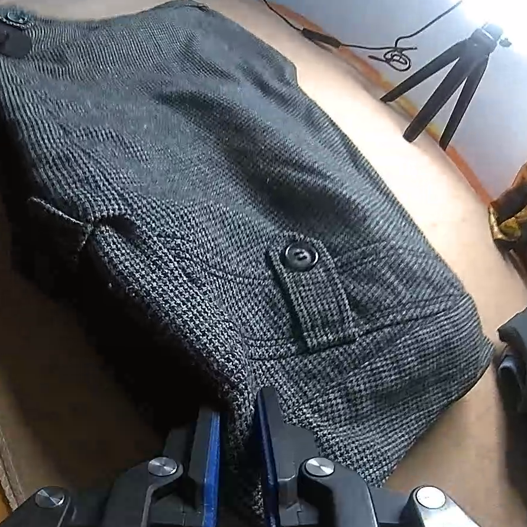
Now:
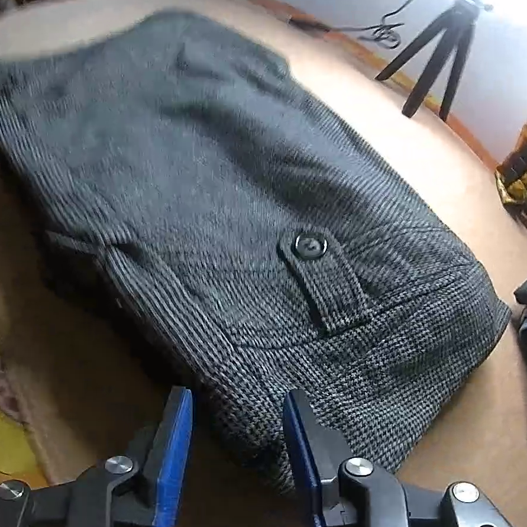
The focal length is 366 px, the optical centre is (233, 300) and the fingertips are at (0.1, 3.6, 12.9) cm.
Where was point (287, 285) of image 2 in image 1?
[271, 295]
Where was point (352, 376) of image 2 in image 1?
[330, 398]
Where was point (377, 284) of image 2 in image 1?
[366, 303]
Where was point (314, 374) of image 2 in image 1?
[289, 391]
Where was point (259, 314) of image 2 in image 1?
[239, 321]
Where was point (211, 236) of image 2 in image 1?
[204, 228]
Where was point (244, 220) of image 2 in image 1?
[235, 220]
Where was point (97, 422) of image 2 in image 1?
[52, 420]
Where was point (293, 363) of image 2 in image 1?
[267, 377]
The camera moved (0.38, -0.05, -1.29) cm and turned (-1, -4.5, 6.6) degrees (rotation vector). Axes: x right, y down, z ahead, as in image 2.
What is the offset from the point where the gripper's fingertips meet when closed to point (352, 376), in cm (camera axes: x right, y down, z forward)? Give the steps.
Same point in image 1: (330, 398)
Lens distortion: small
Corrected for the turn = (330, 398) rotated by (1, 4.5, -6.6) degrees = (372, 380)
Shift in x = 372 - 352 = 20 px
Pixels from centre = 372 - 233 = 139 px
Depth = (focal length · move right - pixels from centre · move ahead) / shift = (366 · 0.38 - 139 · (-1.29)) / 20 = (139.08 - (-179.31)) / 20 = 318.39 / 20 = 15.9 cm
Right of the camera ≈ 5.5 cm
Down from the camera ≈ 3.5 cm
Offset = (right, down, depth) - fingertips = (5.5, 3.5, 15.9) - (0.1, 3.6, 12.9) = (5.4, -0.1, 3.0) cm
Between the fingers? no
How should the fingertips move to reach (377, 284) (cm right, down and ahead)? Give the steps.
Same point in image 1: (366, 303)
Lens distortion: too large to triangulate
Depth by eye ≈ 17.5 cm
Right of the camera ≈ 7.3 cm
Down from the camera ≈ -0.8 cm
Offset = (right, down, depth) - fingertips = (7.3, -0.8, 17.5) - (0.1, 3.6, 12.9) = (7.2, -4.4, 4.6) cm
Between the fingers? no
